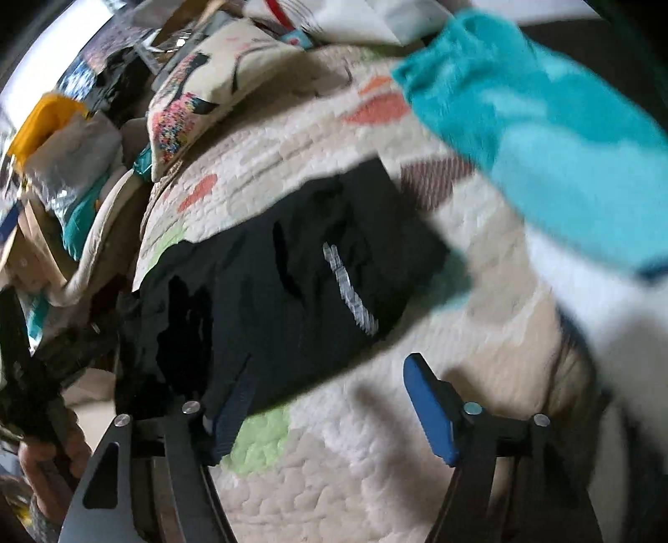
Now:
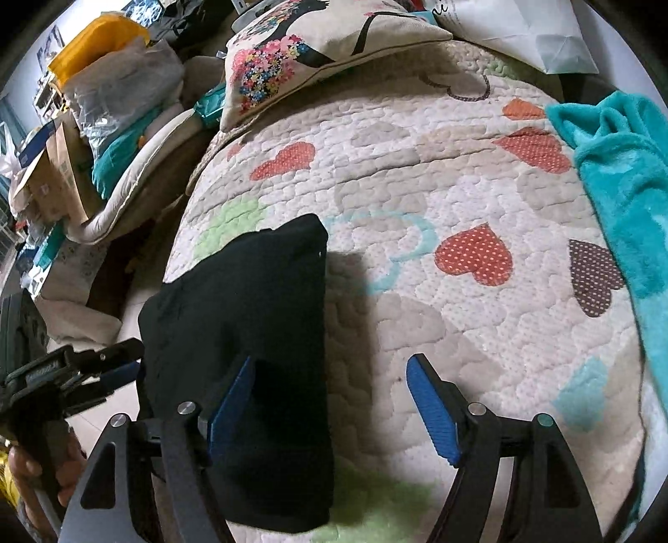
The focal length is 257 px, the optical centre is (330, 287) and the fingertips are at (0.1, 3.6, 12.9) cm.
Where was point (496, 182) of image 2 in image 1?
[339, 151]
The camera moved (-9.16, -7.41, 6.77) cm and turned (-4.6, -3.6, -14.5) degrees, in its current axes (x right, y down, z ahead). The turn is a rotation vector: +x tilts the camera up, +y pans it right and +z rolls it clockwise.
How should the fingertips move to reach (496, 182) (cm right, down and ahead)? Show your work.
Same point in image 1: (339, 151)
Lens distortion: too large to triangulate
Depth ≈ 19.6 cm
Right of the camera ≈ 16.1 cm
Down from the camera ≈ -10.2 cm
Offset = (right, down, depth) − fingertips = (16.1, -10.2, 19.6) − (0.1, 3.6, 12.9) = (16.0, -13.8, 6.7) cm
Between the fingers? no
